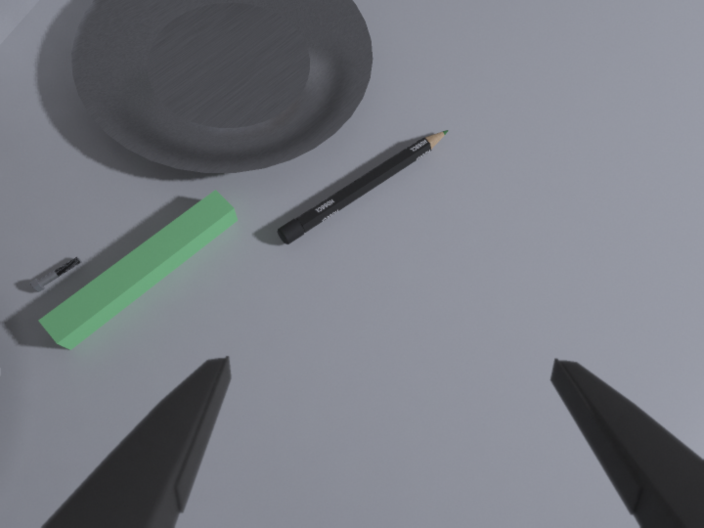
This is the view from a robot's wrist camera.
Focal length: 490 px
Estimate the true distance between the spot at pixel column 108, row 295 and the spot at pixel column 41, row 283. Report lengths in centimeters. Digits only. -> 3.8
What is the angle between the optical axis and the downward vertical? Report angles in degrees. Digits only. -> 22
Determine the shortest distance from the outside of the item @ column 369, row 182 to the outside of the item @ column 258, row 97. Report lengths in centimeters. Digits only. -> 2.6
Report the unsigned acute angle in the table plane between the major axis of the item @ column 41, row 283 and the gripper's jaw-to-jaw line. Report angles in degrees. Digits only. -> 40
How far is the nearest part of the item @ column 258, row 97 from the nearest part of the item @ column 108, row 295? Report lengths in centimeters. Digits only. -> 0.9
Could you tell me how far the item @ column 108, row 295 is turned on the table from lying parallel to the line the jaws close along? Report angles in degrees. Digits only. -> 45
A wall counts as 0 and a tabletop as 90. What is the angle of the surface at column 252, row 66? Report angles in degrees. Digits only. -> 90
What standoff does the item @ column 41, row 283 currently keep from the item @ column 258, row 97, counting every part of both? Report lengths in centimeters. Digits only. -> 6.0
